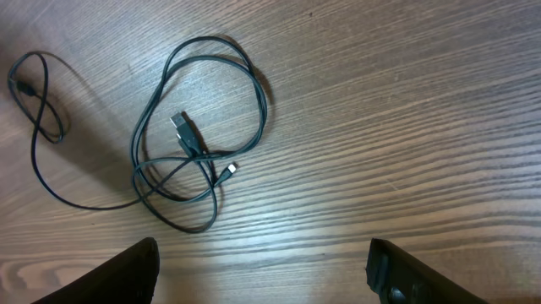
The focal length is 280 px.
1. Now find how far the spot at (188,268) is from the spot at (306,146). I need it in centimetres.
Approximately 25.7 centimetres
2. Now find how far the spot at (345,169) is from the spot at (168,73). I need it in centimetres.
Approximately 20.3 centimetres
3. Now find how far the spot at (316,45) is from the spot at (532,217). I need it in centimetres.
Approximately 23.0 centimetres
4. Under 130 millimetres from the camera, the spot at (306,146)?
No
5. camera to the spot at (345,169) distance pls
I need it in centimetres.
Approximately 26.2 centimetres
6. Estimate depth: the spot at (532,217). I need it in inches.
Approximately 8.9 inches
